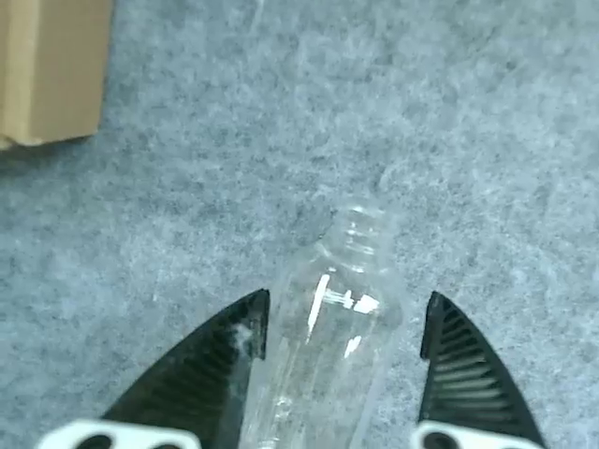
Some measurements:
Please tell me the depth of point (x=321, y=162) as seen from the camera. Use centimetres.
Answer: That's 13.9 centimetres.
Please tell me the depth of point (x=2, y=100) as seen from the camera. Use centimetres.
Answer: That's 9.1 centimetres.
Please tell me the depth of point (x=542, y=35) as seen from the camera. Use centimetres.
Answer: That's 13.1 centimetres.
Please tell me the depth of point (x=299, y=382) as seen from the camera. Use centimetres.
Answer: That's 15.1 centimetres.
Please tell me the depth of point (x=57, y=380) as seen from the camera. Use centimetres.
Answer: That's 15.7 centimetres.
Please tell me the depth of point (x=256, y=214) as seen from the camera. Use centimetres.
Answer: That's 14.3 centimetres.
